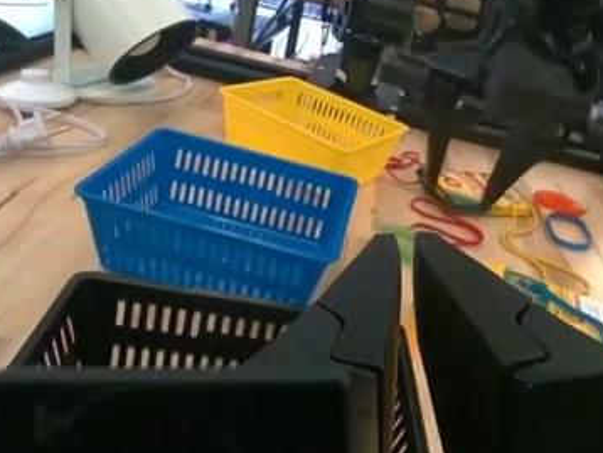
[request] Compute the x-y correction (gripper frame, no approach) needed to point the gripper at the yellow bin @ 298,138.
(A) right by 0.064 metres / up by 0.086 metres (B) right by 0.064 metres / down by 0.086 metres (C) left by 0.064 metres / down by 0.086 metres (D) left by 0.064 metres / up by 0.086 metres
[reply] C
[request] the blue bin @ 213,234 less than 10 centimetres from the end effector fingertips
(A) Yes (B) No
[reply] B
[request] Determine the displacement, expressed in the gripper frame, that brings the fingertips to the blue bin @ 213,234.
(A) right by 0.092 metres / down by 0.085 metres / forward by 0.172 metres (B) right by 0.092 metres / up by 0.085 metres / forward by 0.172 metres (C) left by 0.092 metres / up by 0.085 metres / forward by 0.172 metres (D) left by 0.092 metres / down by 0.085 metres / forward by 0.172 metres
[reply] D
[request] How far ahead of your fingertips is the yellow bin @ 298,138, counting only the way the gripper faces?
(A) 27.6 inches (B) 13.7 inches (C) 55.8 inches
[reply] B
